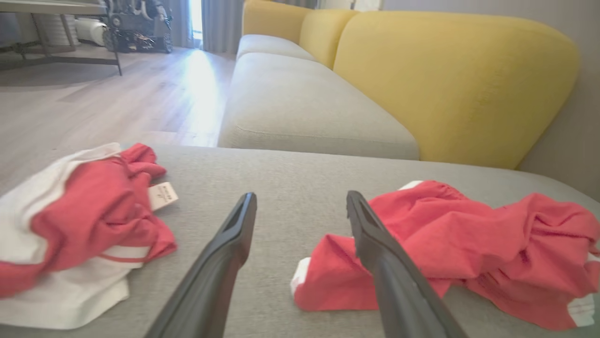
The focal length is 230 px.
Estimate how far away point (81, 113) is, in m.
1.16
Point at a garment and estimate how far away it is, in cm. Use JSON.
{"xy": [82, 229], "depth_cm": 14.6}
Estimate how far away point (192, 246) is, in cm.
21.2
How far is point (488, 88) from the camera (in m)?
0.54
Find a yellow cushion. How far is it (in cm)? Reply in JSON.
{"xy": [469, 75], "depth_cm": 56.8}
